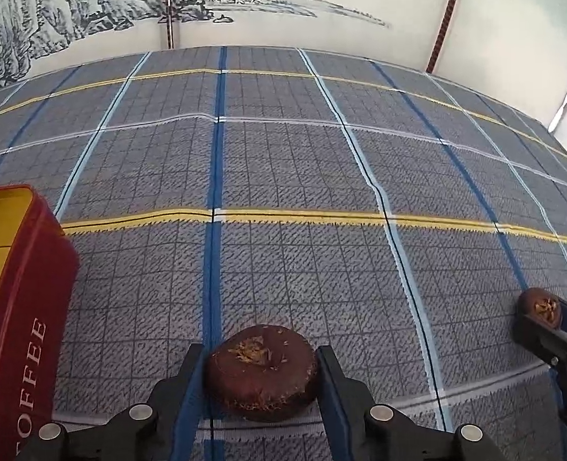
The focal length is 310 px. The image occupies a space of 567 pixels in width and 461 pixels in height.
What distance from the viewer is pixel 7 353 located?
0.230 feet

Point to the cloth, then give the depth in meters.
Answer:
(309,171), 0.205 meters

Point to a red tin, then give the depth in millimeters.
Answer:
(25, 334), 83 millimeters

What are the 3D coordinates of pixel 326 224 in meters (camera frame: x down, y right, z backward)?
(-0.004, 0.025, -0.176)

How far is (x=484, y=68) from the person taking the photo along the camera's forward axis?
1.660ft

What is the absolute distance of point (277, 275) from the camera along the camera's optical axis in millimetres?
150

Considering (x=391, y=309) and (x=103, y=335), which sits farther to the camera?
(x=391, y=309)

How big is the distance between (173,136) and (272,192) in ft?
0.307

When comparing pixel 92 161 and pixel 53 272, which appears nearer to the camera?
pixel 53 272

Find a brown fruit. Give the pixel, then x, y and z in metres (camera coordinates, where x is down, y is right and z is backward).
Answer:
(262, 372), at (0.046, -0.006, -0.093)

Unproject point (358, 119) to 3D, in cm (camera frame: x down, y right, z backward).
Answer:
(-10.1, 6.8, -26.5)

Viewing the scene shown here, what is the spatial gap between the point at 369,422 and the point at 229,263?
0.337 ft

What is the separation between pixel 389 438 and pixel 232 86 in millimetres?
300

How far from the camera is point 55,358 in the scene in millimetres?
102

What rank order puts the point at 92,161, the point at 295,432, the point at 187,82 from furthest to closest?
the point at 187,82, the point at 92,161, the point at 295,432

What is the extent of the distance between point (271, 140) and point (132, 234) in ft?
0.397

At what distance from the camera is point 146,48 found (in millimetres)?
445

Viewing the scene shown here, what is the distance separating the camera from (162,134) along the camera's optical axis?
0.217 metres

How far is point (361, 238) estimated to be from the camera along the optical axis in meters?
0.174

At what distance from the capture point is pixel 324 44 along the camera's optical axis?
0.487 metres
